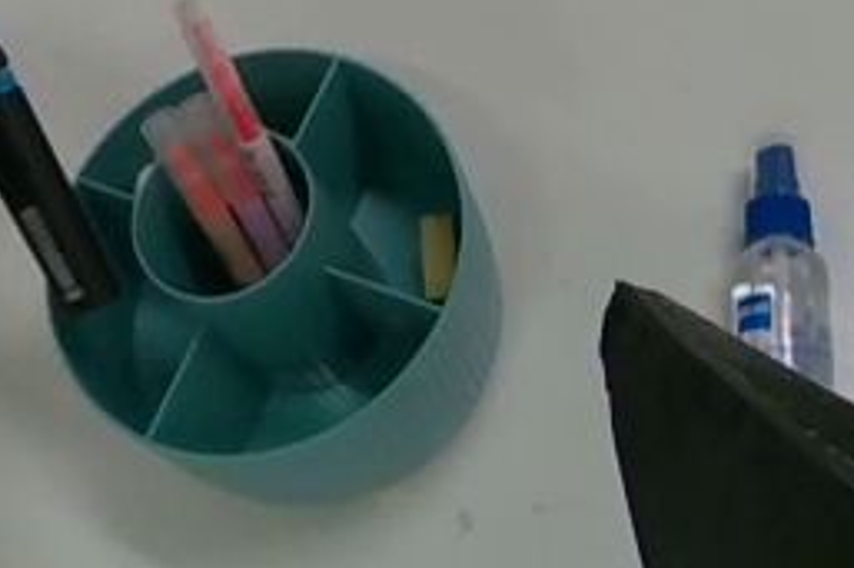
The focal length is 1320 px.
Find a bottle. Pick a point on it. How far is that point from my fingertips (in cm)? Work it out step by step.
Where the fingertips would meet: pixel (226, 325), depth ≈ 14.9 cm
Bottle: pixel (779, 277), depth ≈ 44.0 cm
Forward = object depth - fingertip depth = 44.0 - 14.9 = 29.1 cm
Right of the fingertips ≈ 17.6 cm
Down from the fingertips ≈ 2.2 cm
Distance = √(forward² + right² + down²) = √(29.1² + 17.6² + 2.2²) = 34.1 cm
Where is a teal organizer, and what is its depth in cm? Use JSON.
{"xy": [314, 380], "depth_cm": 46.7}
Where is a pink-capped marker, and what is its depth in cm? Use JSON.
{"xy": [204, 44], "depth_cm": 39.6}
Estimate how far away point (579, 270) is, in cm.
49.4
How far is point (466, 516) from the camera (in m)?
0.466
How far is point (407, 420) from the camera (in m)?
0.419
